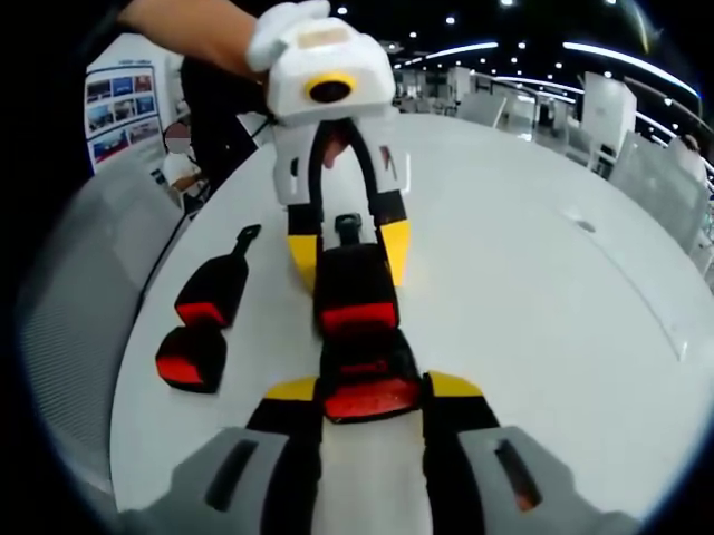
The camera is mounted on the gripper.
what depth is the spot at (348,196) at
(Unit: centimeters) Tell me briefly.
About 31.4 centimetres.
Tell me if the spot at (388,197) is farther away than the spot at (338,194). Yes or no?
no
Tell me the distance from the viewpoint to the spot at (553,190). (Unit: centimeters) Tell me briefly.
I'd estimate 33.0 centimetres.
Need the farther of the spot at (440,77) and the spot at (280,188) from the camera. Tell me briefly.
The spot at (440,77) is farther.
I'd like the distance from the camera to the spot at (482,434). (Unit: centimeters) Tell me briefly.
Looks like 5.4 centimetres.
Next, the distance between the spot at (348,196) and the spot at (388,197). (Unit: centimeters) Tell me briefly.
It comes to 16.8 centimetres.
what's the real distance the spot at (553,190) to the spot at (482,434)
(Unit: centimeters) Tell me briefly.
Around 48.1 centimetres, point to point.
